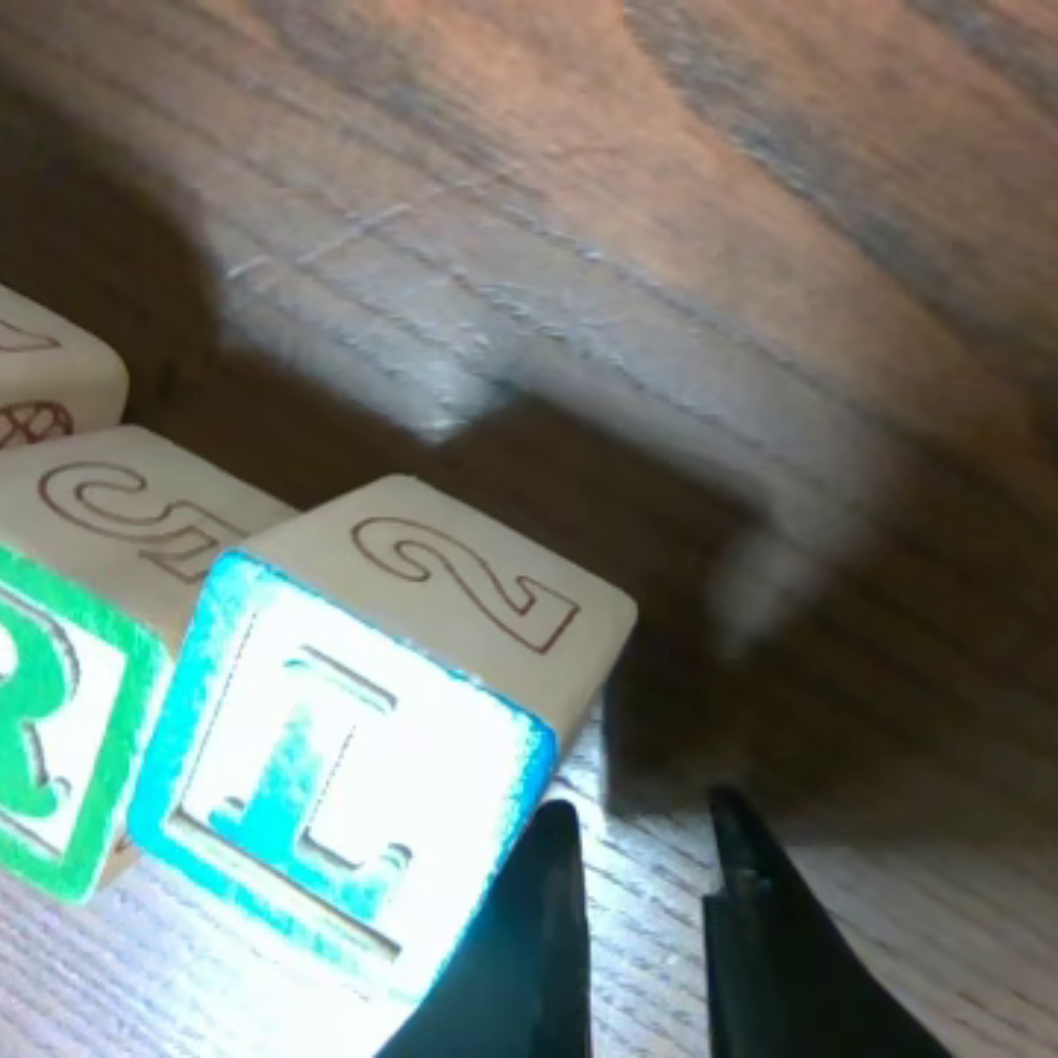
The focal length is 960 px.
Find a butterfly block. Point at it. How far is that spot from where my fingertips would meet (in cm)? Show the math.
Where the fingertips would meet: at (611, 874), depth ≈ 9.5 cm
Butterfly block: at (404, 642), depth ≈ 7.0 cm
Ahead = object depth - fingertip depth = 7.0 - 9.5 = -2.5 cm
Right of the fingertips ≈ -1.5 cm
Down from the fingertips ≈ -2.6 cm
Distance = √(ahead² + right² + down²) = √((-2.5)² + (-1.5)² + (-2.6)²) = 3.9 cm
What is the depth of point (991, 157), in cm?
8.1
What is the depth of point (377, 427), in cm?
9.9
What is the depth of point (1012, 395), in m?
0.085
